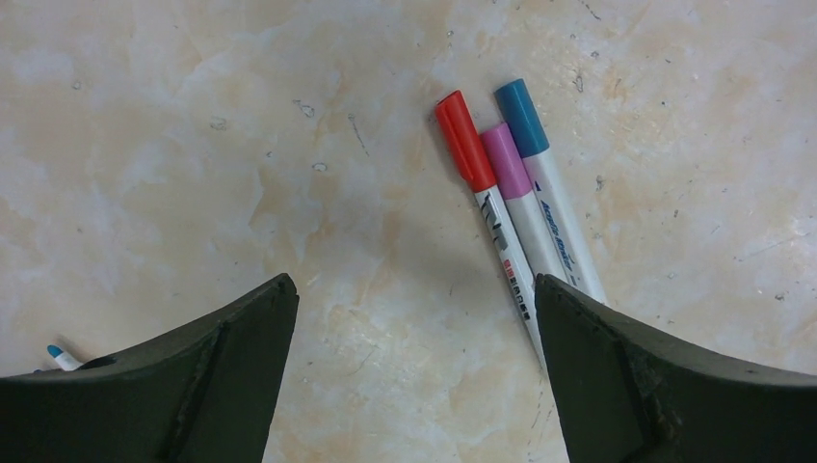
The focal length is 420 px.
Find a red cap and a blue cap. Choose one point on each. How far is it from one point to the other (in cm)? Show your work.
Red cap: at (458, 127), depth ≈ 16.7 cm
Blue cap: at (517, 108), depth ≈ 16.7 cm
Gap across the image ≈ 2.5 cm
Depth gap = 16.7 − 16.7 = 0.0 cm
Straight-line distance = √(gap across the image² + depth gap²) = √(2.5² + 0.0²) = 2.5 cm
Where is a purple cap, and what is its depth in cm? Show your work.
Pixel: (497, 140)
Opposite edges: (492, 128), (519, 197)
Apparent span = √((519 − 492)² + (197 − 128)²) = 74 px
Physical span ≈ 3.0 cm
Distance from the camera = focal length × physical span ÷ apparent span = 420 × 3.0 ÷ 74 = 17.0 cm
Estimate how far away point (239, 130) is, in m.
0.18
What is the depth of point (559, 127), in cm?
17.7
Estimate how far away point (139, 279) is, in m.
0.19
